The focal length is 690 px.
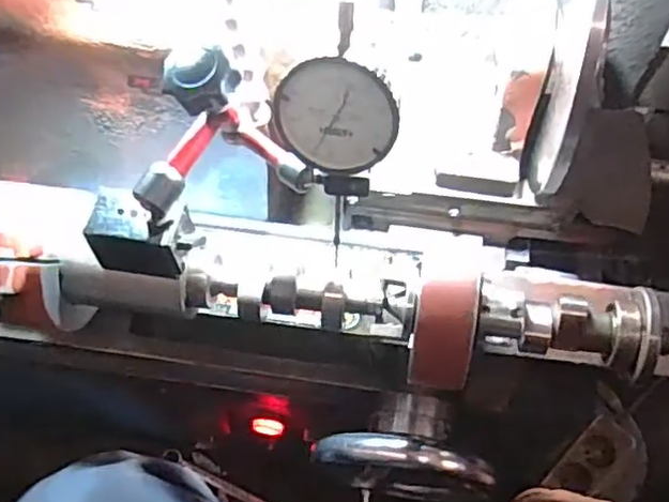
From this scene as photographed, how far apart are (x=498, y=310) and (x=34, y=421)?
2.871 feet

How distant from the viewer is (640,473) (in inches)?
33.33

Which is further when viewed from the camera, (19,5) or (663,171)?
(663,171)

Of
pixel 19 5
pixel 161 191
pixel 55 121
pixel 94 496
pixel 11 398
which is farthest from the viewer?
pixel 11 398

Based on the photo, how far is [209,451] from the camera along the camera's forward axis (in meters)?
0.917

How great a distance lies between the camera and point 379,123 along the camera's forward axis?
30.0cm

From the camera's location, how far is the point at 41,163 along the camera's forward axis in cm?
60.1

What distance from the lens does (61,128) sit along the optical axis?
568 mm

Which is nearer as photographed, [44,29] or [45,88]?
[44,29]

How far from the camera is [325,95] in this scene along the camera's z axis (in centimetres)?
30.1

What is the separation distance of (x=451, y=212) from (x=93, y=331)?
30.6 centimetres

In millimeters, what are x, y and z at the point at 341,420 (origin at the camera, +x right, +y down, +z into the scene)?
(7, 160, 647)

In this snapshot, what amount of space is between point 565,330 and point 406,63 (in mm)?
324

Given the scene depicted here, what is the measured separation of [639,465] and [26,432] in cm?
86.0

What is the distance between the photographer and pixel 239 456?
903 mm

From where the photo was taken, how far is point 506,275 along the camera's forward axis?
0.423m

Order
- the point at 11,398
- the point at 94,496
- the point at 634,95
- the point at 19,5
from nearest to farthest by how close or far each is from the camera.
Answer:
the point at 94,496
the point at 19,5
the point at 634,95
the point at 11,398

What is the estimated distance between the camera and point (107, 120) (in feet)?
1.802

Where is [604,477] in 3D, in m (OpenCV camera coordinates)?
(0.331, 0.278, 0.825)

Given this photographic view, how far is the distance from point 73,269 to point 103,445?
714 millimetres

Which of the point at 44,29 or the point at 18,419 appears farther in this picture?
the point at 18,419

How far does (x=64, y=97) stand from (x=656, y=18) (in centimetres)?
59.3

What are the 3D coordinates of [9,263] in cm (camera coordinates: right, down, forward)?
(-16.7, 0.7, 36.0)
